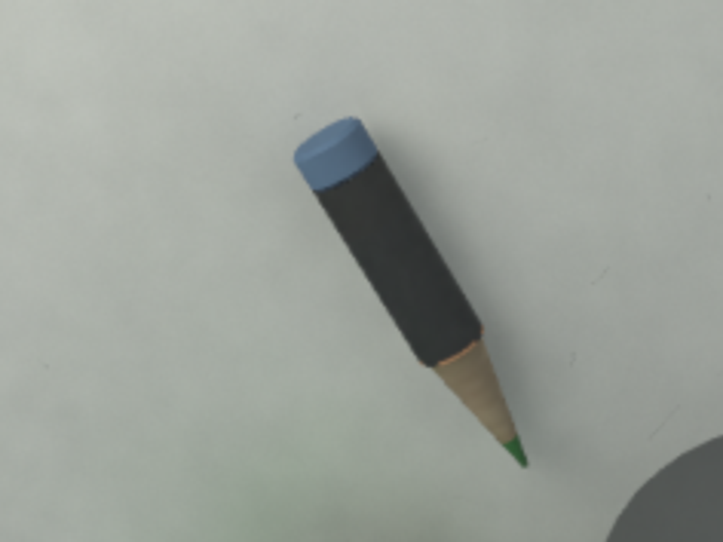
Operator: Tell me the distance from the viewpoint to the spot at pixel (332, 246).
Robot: Around 22.0 cm.
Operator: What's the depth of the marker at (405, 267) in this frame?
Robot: Around 20.6 cm.
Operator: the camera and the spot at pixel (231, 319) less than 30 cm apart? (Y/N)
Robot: Y.
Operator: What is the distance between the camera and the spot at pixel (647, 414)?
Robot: Around 23.8 cm.
